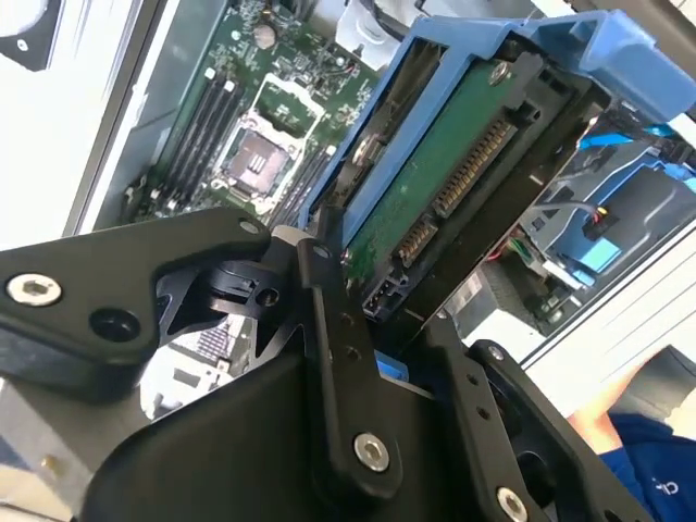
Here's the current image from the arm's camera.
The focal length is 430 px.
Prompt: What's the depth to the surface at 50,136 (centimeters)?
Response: 49.2cm

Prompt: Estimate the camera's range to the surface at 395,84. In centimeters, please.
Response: 17.1cm

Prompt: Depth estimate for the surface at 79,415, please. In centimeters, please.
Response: 6.2cm

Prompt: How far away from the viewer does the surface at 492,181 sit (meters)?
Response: 0.099m

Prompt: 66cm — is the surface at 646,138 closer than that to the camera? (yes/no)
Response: yes

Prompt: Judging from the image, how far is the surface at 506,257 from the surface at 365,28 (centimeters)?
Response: 29.0cm

